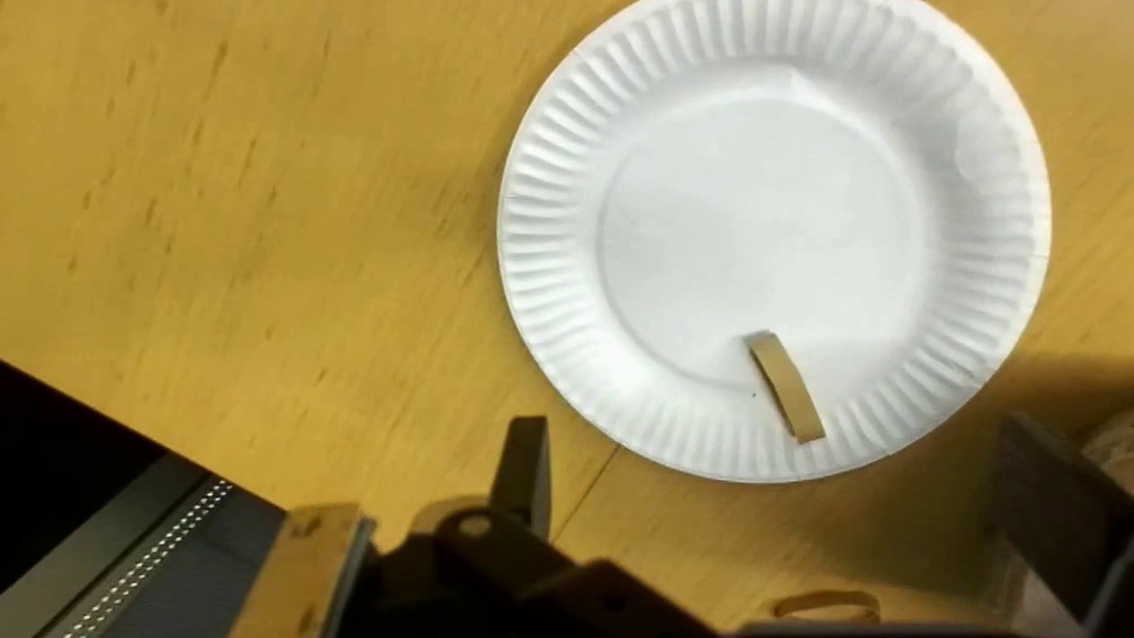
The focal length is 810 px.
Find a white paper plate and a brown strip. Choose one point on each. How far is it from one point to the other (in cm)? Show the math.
White paper plate: pixel (775, 179), depth: about 33.8 cm
Brown strip: pixel (769, 353), depth: about 36.9 cm
Offset in the image plane: about 7.2 cm
Depth offset = 36.9 - 33.8 = 3.1 cm
Total distance = sqrt(offset in the image plane^2 + depth offset^2) = sqrt(7.2^2 + 3.1^2) = 7.8 cm
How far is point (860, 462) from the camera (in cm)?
38.2
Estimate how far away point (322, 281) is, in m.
0.40
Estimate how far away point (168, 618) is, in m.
0.46
